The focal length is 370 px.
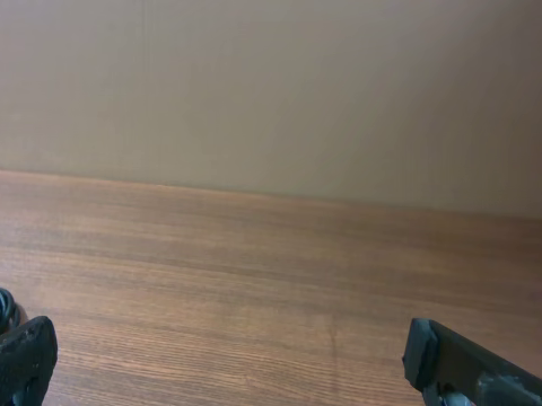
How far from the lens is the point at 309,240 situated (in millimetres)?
507

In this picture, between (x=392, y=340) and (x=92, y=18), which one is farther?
(x=92, y=18)

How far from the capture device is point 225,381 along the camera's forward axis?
11.54 inches

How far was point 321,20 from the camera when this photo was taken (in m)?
0.53

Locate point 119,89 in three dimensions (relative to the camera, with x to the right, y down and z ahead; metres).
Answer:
(-0.245, -0.183, 0.569)

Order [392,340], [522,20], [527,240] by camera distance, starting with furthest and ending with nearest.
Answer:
1. [527,240]
2. [522,20]
3. [392,340]

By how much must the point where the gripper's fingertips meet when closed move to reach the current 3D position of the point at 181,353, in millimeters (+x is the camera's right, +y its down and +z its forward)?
(-70, 97, 218)

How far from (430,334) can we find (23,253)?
46.6 cm

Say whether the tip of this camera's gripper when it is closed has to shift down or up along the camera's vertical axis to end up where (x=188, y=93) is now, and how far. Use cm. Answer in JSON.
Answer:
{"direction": "up", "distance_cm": 20.9}

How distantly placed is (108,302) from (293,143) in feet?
1.23

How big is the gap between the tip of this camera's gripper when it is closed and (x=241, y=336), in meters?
0.26

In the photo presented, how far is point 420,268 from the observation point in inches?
18.58

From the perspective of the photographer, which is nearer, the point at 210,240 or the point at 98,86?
the point at 210,240

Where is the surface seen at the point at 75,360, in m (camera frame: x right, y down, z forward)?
(-0.164, 0.132, 0.292)

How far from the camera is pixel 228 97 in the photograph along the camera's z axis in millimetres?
573

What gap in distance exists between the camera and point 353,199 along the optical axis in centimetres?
64.2

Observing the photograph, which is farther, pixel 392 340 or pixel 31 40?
pixel 31 40

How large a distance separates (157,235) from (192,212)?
0.269 ft

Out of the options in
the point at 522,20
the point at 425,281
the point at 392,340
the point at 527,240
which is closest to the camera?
the point at 392,340

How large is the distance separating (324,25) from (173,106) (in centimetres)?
25.9

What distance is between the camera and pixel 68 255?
42.0 centimetres

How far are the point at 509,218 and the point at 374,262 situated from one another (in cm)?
31.1

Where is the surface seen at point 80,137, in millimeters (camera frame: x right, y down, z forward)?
(-328, -114, 603)

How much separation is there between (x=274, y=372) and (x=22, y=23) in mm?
613

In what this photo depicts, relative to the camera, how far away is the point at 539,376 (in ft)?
1.11

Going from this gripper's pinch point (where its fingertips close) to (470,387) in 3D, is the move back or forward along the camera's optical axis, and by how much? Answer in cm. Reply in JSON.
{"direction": "back", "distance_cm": 1.8}

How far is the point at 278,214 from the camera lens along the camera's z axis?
569 mm
